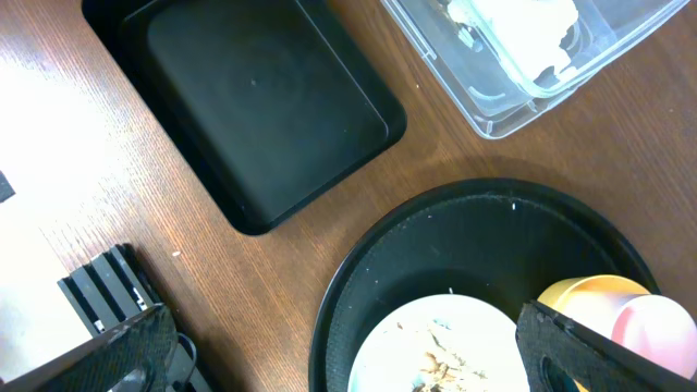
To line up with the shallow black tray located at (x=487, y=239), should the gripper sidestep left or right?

right

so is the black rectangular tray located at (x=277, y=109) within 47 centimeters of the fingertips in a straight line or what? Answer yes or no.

yes

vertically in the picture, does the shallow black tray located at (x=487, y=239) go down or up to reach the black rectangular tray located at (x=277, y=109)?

up

